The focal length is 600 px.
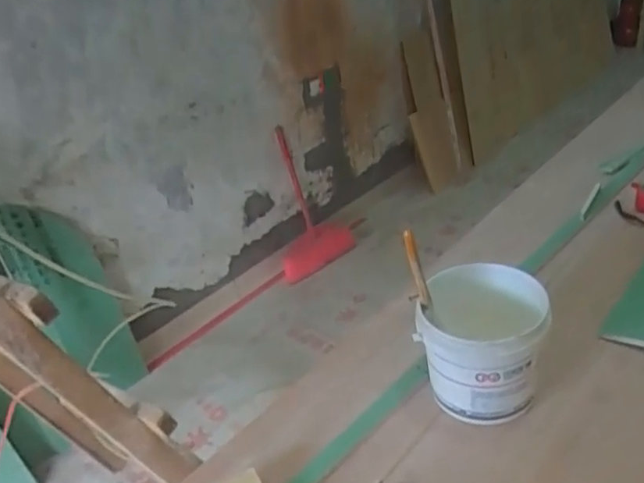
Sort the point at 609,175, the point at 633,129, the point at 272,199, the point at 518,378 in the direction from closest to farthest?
the point at 518,378
the point at 609,175
the point at 633,129
the point at 272,199

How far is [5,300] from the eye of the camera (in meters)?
0.851

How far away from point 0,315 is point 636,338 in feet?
2.860

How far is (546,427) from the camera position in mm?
710

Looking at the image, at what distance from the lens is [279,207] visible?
8.385 ft

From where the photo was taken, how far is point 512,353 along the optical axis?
0.661 meters

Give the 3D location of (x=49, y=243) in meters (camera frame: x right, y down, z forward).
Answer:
(-0.744, 0.006, 1.719)

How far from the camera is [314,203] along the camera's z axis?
9.146 ft

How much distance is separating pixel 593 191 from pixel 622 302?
0.378m

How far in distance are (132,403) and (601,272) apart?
83.2 centimetres

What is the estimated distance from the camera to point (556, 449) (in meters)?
0.683

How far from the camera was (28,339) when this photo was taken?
88.6 cm

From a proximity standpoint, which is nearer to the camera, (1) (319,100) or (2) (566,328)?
(2) (566,328)

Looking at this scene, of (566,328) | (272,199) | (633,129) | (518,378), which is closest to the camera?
(518,378)

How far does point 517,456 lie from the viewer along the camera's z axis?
2.259 ft

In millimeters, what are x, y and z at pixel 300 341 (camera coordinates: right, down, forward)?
(-72, 351, 2122)

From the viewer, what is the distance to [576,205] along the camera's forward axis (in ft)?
3.646

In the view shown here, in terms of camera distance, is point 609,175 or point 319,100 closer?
point 609,175

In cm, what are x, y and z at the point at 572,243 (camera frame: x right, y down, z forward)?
(45.1, 0.3, 104.4)

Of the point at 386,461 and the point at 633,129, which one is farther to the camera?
the point at 633,129

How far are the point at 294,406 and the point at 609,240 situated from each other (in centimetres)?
65.0

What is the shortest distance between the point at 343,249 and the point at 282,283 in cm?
29.0

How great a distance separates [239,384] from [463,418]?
4.400 ft
